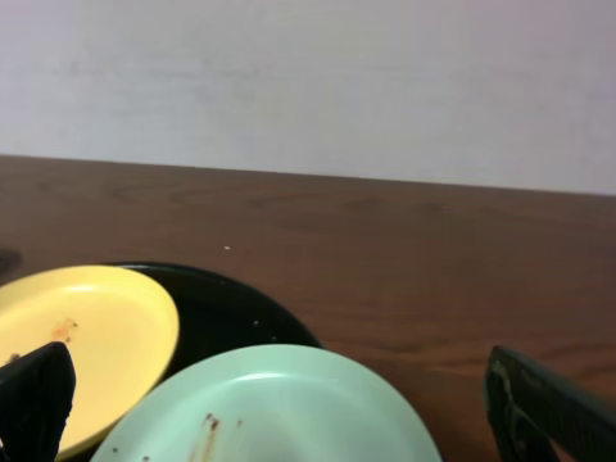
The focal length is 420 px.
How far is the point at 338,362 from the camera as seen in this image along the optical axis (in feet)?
0.907

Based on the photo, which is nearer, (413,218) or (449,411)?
(449,411)

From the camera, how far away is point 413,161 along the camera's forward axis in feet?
1.906

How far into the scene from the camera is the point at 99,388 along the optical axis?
0.929 feet

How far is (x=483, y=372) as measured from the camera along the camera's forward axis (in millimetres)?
321

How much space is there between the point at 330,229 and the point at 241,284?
16.9 cm

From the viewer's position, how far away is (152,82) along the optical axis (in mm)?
575

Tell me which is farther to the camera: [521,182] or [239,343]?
[521,182]

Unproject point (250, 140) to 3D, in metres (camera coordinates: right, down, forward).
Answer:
(-0.083, -0.131, 0.596)

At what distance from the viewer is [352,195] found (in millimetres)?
592

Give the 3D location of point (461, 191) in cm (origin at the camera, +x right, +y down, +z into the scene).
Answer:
(21.5, -5.6, 60.8)

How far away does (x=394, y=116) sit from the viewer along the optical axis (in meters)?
0.555

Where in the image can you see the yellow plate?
[37, 340]

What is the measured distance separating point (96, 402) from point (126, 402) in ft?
0.072

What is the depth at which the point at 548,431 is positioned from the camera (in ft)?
0.257

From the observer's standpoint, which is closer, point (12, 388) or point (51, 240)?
point (12, 388)

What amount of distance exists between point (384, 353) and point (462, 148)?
34.1 cm

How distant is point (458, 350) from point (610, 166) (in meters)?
0.385
